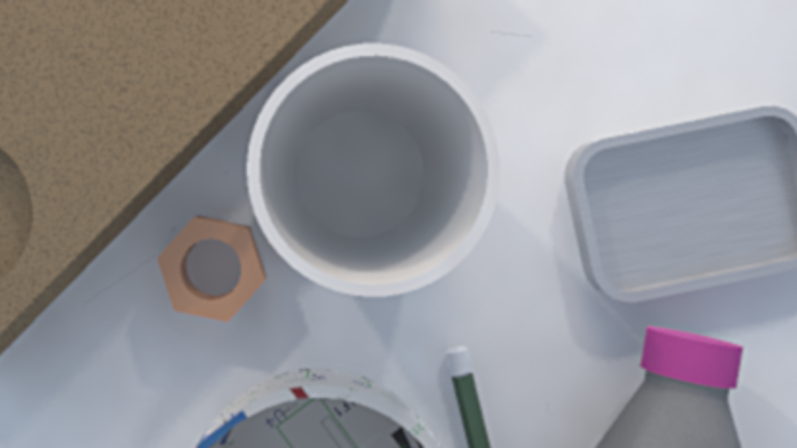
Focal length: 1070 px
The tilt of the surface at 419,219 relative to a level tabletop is 80°.
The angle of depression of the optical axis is 85°.
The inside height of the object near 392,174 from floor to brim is 8 centimetres.
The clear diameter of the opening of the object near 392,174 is 6 centimetres.
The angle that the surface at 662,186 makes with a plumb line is 90°.
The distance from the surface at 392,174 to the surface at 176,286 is 8 centimetres.
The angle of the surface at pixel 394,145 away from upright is 90°.
